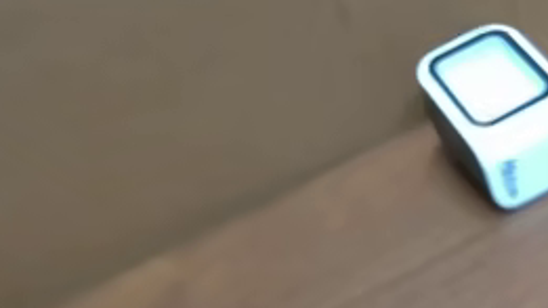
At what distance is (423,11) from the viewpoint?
23.16 inches

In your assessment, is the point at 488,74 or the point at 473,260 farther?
the point at 488,74

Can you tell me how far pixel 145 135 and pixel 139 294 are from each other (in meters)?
0.135

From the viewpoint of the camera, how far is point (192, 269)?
0.589 metres

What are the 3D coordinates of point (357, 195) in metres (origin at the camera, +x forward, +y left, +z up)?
(0.578, -0.073, -0.036)

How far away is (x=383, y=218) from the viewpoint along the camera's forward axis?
542 mm

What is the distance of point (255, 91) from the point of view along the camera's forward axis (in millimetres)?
591

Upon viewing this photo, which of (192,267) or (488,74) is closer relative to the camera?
(488,74)

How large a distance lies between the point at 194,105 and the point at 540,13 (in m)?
0.322

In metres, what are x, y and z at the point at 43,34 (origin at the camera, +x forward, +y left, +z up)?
(0.539, 0.169, 0.087)

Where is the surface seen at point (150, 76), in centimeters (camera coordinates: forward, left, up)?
(56.7, 9.6, 6.1)

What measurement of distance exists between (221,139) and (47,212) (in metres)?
0.159

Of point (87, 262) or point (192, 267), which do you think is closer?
point (192, 267)

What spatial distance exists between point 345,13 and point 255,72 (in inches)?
3.53

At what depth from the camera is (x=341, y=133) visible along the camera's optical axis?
2.049 feet

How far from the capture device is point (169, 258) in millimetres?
615

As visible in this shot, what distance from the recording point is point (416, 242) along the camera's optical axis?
1.651 feet

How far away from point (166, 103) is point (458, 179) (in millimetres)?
247

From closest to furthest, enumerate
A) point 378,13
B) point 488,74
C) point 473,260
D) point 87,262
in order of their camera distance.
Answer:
1. point 473,260
2. point 488,74
3. point 378,13
4. point 87,262

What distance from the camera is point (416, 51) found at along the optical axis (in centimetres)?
60.3

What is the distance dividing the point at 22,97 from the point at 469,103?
0.341 meters

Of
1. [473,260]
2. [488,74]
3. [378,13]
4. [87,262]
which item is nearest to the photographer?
[473,260]

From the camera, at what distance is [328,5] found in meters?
0.570
